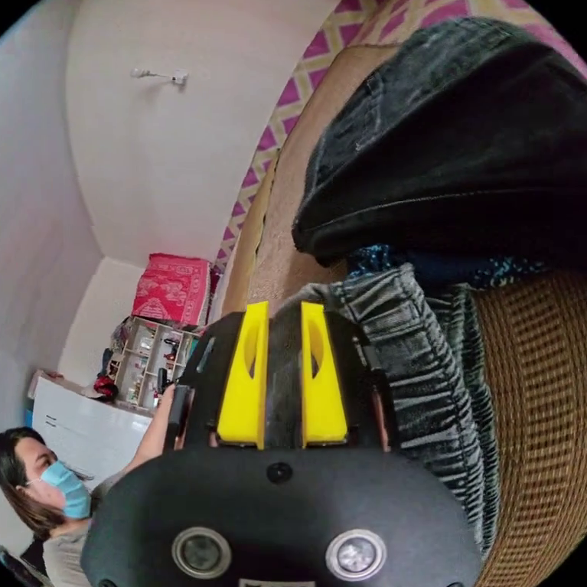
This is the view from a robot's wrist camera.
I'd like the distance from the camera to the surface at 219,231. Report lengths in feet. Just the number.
7.1
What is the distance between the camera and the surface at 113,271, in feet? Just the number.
8.0
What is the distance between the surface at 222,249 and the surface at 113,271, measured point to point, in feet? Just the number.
5.6
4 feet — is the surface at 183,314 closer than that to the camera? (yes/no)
No.
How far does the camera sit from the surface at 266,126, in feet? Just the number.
4.0
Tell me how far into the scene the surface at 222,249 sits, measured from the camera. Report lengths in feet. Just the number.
7.8
